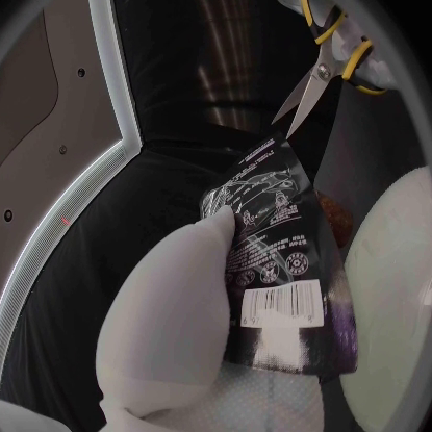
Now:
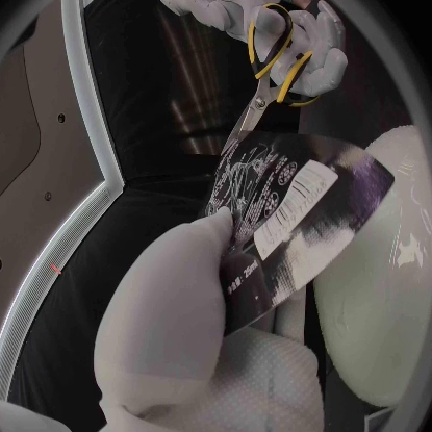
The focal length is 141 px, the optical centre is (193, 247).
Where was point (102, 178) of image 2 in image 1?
[120, 136]
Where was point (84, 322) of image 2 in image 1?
[90, 277]
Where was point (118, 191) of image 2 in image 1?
[135, 151]
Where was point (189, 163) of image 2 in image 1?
[211, 134]
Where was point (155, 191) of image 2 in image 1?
[173, 156]
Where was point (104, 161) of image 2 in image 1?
[123, 120]
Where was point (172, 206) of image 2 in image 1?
[189, 174]
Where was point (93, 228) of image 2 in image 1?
[106, 186]
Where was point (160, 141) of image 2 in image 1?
[183, 105]
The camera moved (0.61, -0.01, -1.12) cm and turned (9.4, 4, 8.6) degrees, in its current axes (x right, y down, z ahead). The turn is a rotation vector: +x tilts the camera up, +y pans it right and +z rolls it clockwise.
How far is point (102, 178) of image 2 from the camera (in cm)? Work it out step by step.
In image 1: (120, 136)
Lens distortion: too large to triangulate
Depth by eye ≈ 120.0 cm
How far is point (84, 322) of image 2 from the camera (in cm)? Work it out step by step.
In image 1: (90, 277)
Lens distortion: too large to triangulate
Depth by eye ≈ 63.9 cm
